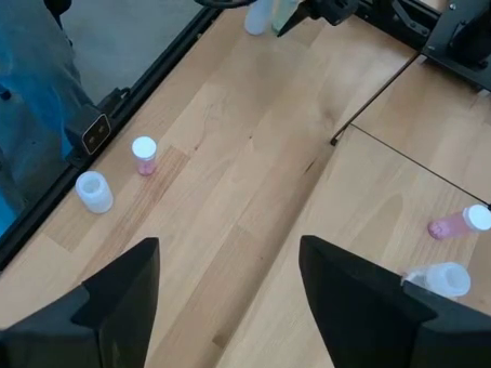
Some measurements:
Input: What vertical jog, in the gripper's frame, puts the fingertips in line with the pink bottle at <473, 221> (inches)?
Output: You'd move 3.7 inches down.
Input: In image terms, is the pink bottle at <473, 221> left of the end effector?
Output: no
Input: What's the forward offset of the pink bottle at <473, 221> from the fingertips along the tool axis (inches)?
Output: 8.9 inches ahead.
